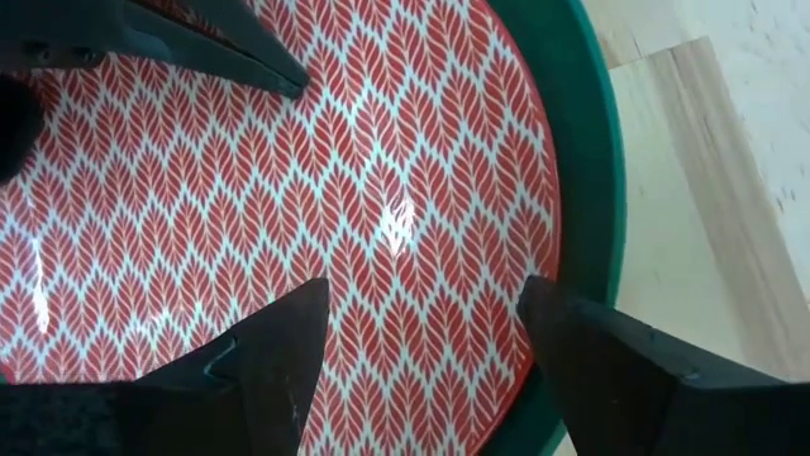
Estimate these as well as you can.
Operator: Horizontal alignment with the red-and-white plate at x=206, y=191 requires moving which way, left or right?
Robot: Left
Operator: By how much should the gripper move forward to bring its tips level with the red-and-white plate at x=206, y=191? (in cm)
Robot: 5.0 cm
